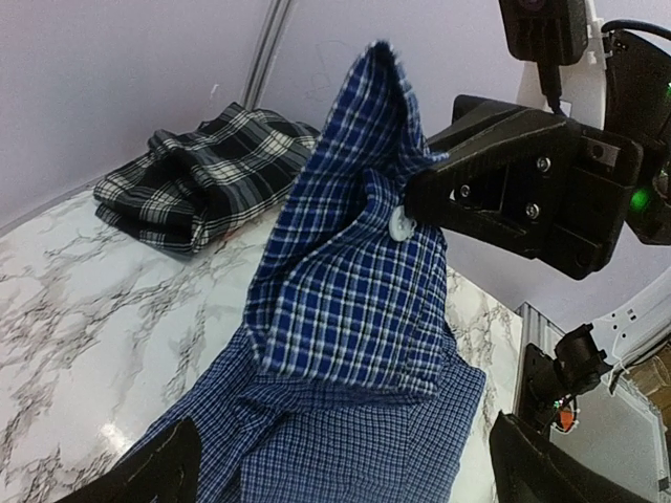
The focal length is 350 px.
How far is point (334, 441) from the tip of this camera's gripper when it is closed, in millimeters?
254

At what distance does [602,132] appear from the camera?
0.122 metres

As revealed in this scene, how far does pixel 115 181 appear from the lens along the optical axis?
418mm

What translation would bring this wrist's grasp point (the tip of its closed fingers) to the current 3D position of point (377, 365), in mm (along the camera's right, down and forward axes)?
(11, -18, 21)

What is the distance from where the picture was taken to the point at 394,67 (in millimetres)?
78

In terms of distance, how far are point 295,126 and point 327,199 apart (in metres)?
0.573

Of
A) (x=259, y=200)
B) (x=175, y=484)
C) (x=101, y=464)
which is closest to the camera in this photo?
(x=175, y=484)

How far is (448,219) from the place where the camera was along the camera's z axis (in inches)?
4.87

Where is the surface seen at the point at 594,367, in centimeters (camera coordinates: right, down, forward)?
(34.6, 14.9, 38.3)

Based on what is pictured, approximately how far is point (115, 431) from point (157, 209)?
276mm

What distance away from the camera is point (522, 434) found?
75mm

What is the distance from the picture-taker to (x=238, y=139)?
52.9cm

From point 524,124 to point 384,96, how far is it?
76mm

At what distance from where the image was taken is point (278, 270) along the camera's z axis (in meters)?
0.101

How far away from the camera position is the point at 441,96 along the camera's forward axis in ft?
1.807

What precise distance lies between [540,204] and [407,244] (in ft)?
0.220

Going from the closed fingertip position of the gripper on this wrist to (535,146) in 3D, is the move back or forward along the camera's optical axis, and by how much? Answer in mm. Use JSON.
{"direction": "forward", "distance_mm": 26}

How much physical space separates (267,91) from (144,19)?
0.356 m

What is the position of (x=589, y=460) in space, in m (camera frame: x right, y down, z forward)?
(0.421, 0.344, 0.432)

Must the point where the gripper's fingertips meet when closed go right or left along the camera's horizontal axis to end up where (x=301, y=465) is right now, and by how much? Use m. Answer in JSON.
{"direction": "left", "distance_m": 0.038}

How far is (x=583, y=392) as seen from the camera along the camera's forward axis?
410 millimetres

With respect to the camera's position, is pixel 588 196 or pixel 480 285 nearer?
pixel 588 196

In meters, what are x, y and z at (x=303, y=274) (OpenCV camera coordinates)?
(-0.011, 0.004, 0.102)

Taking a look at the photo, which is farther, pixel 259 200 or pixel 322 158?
pixel 259 200

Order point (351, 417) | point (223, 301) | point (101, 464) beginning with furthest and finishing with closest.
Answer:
point (223, 301) > point (351, 417) > point (101, 464)

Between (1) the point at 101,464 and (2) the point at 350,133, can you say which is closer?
(2) the point at 350,133

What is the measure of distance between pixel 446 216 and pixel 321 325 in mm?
59
